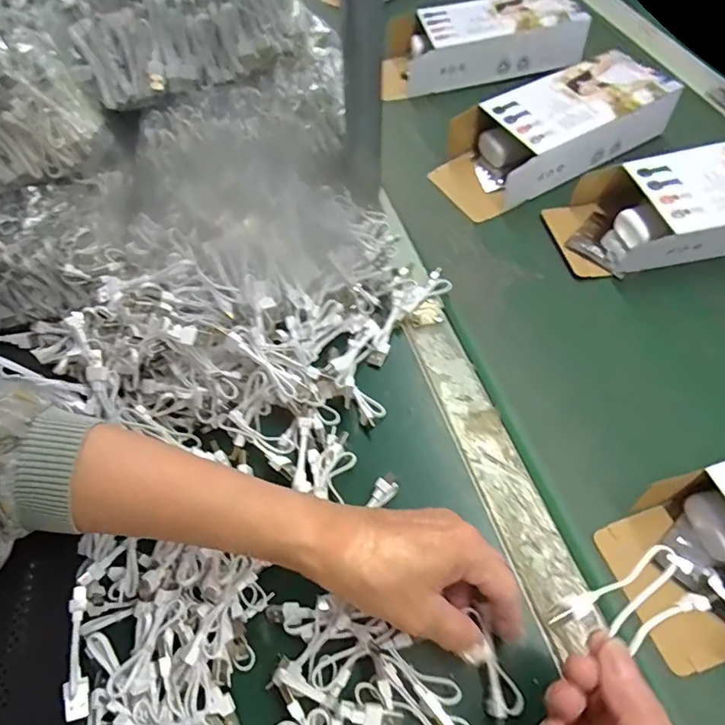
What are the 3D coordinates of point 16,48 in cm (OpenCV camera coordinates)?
(-26.3, -23.8, 36.7)

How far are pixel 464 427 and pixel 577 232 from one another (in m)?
0.244

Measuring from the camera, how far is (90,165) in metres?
0.448

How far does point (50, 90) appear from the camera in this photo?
0.392m

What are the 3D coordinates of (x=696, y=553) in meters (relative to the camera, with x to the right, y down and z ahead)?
(0.228, 0.132, 0.342)

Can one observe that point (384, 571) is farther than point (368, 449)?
No

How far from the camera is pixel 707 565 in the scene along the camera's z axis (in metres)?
0.336

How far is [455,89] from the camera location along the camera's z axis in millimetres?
648

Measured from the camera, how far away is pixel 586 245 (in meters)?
0.489

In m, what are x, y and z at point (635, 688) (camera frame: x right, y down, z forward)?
(0.125, 0.151, 0.226)

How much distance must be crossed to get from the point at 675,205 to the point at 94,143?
51.1cm

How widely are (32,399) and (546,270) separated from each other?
1.401 ft

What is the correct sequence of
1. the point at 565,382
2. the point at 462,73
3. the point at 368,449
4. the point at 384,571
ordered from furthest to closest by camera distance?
the point at 462,73, the point at 565,382, the point at 368,449, the point at 384,571

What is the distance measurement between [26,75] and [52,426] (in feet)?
0.938

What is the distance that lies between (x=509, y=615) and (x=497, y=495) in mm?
101

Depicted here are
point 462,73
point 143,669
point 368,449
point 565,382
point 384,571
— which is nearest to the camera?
point 384,571

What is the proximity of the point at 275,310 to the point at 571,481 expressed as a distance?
0.864 feet

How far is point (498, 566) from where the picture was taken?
26.6 centimetres

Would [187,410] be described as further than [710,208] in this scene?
No

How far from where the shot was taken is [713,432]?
1.307ft

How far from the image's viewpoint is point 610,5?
827 millimetres

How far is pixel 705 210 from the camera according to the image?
1.455ft

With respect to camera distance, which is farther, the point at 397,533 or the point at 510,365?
the point at 510,365
